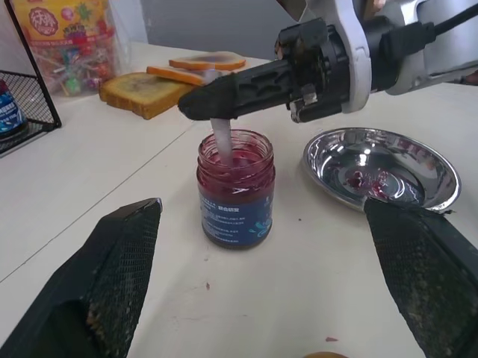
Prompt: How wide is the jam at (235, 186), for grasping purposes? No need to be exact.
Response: roughly 54mm

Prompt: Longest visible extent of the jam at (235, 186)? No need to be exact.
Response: Around 92mm, longest side.

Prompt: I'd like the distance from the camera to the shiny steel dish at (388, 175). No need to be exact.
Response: Maybe 300mm.

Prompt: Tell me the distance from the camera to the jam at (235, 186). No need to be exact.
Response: 196mm or so.

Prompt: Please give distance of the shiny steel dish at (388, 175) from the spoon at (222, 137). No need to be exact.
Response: approx 195mm

